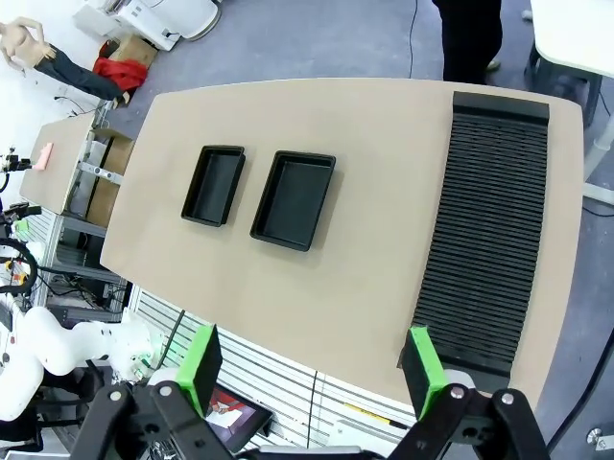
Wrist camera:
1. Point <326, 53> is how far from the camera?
Roughly 182.6 centimeters.
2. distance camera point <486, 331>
Somewhere near 46.5 centimeters.
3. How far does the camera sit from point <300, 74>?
I'd say 187.1 centimeters.
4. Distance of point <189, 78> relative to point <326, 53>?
It comes to 119.5 centimeters.
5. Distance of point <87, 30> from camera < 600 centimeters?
yes
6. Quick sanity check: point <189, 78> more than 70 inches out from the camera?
yes
